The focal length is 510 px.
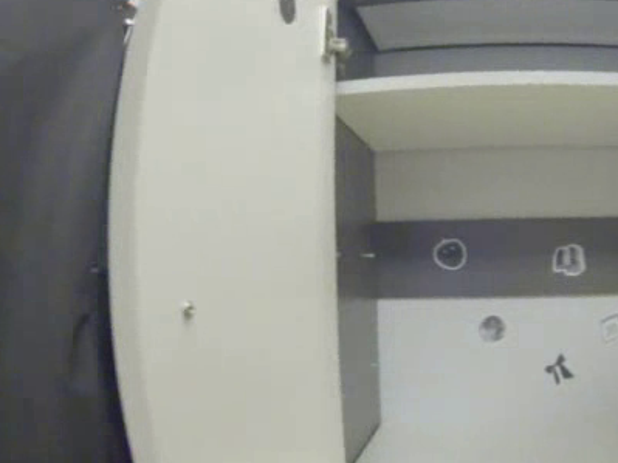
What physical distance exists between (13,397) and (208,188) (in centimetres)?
83.5

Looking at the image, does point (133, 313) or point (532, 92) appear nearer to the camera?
point (133, 313)

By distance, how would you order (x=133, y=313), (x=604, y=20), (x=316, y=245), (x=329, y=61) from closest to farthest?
(x=133, y=313), (x=316, y=245), (x=329, y=61), (x=604, y=20)

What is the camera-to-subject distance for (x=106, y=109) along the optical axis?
116.0cm

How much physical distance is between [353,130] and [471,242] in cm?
24.3

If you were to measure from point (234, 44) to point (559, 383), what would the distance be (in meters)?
0.640

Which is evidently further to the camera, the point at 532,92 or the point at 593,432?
the point at 593,432

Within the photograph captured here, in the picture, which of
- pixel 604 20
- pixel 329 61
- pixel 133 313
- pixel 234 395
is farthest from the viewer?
pixel 604 20

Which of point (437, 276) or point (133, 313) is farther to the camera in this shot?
point (437, 276)

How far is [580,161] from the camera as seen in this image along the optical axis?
0.623m

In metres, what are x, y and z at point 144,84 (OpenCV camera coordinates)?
(-0.078, -0.077, 0.213)

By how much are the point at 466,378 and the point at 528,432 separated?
13.0 cm

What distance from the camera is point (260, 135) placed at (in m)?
0.328

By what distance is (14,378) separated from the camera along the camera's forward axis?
0.808 meters

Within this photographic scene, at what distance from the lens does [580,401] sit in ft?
1.957

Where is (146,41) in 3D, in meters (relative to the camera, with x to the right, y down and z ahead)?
(-0.081, -0.104, 0.215)

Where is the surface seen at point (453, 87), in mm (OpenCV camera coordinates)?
(140, -168, 467)

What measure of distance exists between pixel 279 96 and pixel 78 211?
85.0 cm

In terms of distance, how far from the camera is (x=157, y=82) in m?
0.221

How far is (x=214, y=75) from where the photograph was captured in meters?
0.271

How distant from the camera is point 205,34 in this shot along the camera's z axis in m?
0.261

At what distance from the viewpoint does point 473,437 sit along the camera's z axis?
59.3 cm

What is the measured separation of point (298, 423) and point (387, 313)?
0.386 metres
